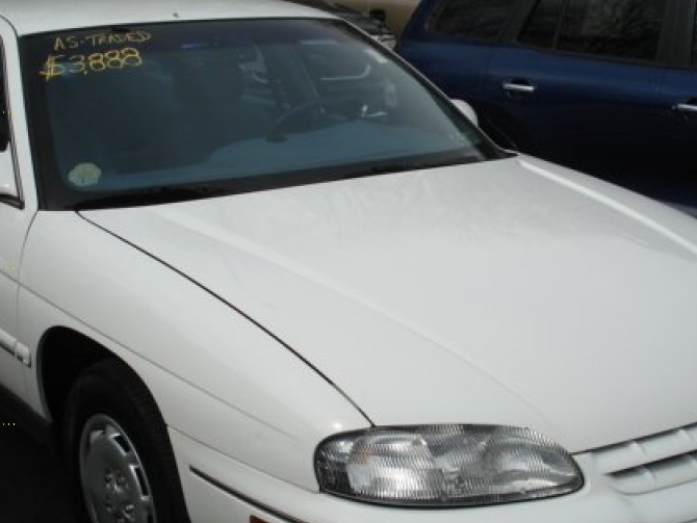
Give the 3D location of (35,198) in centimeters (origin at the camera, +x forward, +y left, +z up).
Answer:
(342, 87, 18)

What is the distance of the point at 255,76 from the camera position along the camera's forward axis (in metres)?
3.98

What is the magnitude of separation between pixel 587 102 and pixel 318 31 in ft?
5.54

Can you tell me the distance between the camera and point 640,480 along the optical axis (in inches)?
99.4

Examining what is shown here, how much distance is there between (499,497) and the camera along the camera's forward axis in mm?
2452

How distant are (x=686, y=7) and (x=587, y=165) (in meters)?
0.80

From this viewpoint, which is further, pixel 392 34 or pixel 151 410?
pixel 392 34

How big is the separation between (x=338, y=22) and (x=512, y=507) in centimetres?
251

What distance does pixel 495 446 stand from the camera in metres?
2.49

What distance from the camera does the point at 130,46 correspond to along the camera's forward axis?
153 inches

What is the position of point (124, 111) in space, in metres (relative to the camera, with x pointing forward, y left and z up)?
(3.69, 0.67, 0.45)

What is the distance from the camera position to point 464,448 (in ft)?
8.13

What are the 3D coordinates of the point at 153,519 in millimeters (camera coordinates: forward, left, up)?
(2924, 470, -621)

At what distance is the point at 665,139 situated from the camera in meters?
5.24

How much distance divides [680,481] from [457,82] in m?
3.95

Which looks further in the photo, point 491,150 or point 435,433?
point 491,150

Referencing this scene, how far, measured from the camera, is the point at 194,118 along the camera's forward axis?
3732 mm

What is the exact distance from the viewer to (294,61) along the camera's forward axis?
415cm

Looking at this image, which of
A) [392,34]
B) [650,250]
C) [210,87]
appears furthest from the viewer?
[392,34]

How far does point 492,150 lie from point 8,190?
5.31 feet

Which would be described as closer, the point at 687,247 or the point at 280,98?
the point at 687,247

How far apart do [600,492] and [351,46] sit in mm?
2337

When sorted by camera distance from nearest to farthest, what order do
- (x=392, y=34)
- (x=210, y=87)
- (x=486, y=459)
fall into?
1. (x=486, y=459)
2. (x=210, y=87)
3. (x=392, y=34)
